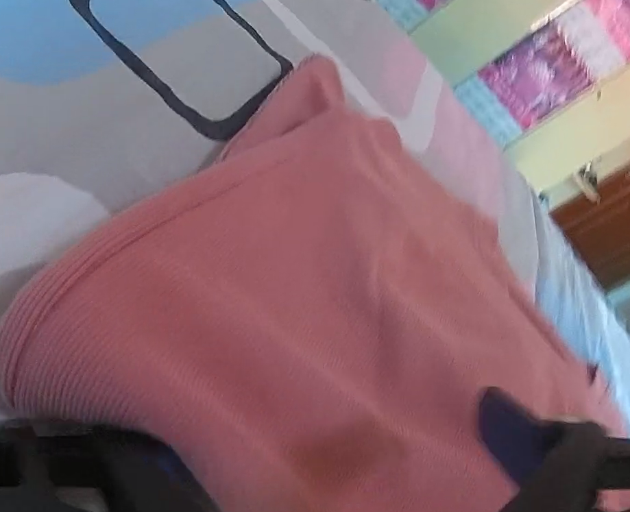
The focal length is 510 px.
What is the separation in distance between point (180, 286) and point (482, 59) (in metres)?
2.53

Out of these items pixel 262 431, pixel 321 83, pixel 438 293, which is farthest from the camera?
pixel 321 83

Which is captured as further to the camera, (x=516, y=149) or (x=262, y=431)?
(x=516, y=149)

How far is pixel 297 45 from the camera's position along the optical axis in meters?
0.31

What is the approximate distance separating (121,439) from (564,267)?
503mm

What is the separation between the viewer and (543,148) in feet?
8.16

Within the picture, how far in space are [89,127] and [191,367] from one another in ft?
0.33

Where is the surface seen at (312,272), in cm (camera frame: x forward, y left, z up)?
(18.3, 0.1, -0.6)

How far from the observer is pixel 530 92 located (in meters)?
2.33

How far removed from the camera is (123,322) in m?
0.12

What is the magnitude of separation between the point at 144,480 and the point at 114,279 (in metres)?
0.06

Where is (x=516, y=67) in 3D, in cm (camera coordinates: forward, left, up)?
(227.4, -98.4, 95.0)

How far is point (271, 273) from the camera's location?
0.557ft

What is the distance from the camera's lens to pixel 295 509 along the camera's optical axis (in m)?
0.13

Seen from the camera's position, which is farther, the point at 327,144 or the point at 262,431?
the point at 327,144

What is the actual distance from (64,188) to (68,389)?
0.07 metres

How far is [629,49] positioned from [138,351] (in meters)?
2.71

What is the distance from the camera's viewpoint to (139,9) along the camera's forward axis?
8.69 inches

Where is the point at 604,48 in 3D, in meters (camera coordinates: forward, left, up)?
(2.075, -1.407, 1.050)

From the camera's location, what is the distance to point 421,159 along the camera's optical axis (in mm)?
357

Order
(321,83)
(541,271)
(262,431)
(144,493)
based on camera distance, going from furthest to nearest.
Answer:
1. (541,271)
2. (321,83)
3. (262,431)
4. (144,493)

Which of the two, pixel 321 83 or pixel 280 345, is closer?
pixel 280 345

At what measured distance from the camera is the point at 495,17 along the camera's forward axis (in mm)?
2162
